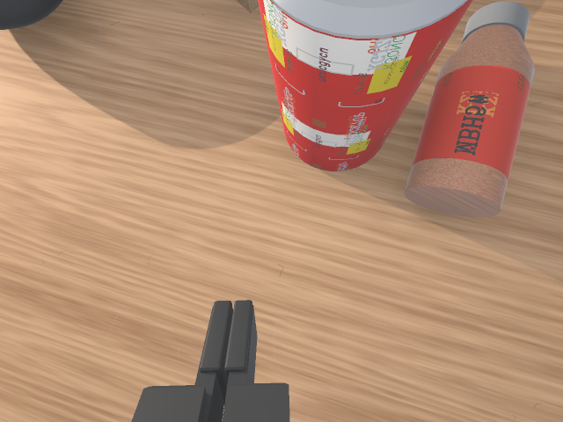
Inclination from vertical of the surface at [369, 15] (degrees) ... 45°
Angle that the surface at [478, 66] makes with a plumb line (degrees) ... 63°
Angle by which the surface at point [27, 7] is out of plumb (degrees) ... 22°
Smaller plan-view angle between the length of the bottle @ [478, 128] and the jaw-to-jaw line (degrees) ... 70°
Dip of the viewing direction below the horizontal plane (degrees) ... 79°
